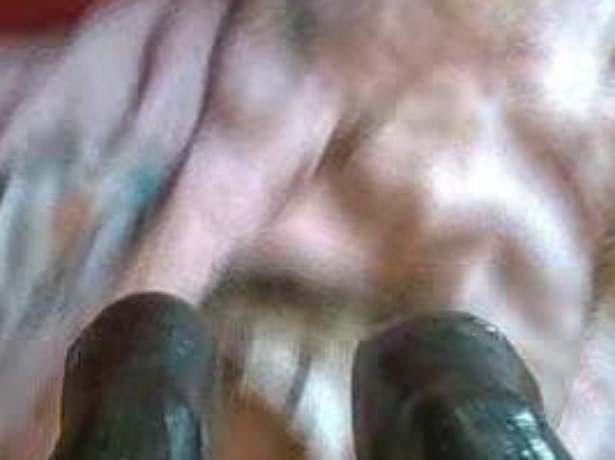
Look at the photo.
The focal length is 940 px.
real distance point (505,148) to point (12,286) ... 11 in
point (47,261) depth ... 19 in
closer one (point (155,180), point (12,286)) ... point (12,286)
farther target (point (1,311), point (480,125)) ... point (480,125)
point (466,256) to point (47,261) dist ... 9 in
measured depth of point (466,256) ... 19 in
